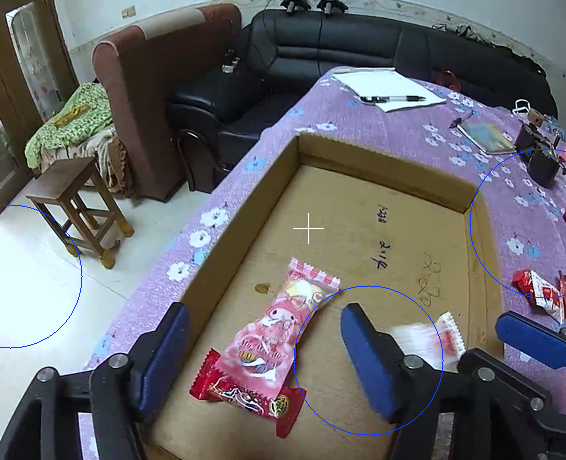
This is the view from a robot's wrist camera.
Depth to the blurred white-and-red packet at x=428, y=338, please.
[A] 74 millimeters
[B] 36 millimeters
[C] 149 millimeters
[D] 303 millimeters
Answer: C
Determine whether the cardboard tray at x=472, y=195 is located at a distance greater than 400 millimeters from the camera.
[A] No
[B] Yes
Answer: A
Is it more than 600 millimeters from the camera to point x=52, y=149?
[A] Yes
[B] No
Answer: A
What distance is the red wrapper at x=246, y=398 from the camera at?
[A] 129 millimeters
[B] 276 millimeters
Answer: A
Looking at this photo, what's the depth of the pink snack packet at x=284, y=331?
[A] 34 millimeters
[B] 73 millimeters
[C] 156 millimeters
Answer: C
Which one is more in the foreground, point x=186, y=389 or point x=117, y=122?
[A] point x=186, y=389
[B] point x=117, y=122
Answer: A
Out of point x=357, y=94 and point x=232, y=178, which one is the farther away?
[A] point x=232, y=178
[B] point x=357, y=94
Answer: B
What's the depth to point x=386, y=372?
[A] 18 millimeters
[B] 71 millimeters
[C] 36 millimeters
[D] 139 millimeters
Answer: B
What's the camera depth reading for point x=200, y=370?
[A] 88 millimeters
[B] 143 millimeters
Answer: B
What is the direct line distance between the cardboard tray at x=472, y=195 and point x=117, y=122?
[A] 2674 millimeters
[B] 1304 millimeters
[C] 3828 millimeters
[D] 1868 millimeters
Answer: B
